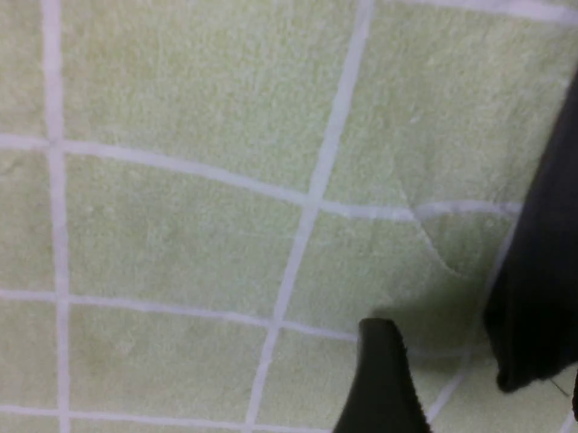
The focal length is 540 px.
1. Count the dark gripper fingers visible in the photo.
There are two dark gripper fingers visible.
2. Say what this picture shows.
It shows a close-up of a pale green fabric with a grid of whitish lines, with dark gripper fingers at the lower right.
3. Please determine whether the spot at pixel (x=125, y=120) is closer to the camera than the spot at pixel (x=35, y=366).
yes
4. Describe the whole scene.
A pale yellow-green cloth crossed by light lines in a grid pattern fills most of the view, with a slight crease toward the right. Two dark, blurry gripper fingers reach in from the right and bottom edges. Nothing appears to be held between them.
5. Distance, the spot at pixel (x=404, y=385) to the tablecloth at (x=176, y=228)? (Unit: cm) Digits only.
5.3
